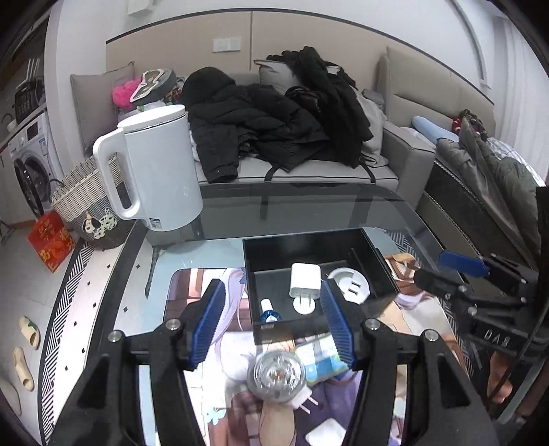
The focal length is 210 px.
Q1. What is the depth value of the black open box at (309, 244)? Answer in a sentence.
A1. The distance between the lens and the black open box at (309, 244) is 11.5 in.

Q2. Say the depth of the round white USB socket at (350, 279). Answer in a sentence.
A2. The distance from the camera to the round white USB socket at (350, 279) comes out to 10.3 in.

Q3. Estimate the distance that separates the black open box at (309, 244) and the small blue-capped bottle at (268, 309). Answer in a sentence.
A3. The distance of the black open box at (309, 244) from the small blue-capped bottle at (268, 309) is about 4.2 in.

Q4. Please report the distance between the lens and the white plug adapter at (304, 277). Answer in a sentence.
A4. The estimated depth of the white plug adapter at (304, 277) from the camera is 10.8 in.

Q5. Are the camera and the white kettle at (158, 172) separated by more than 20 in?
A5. no

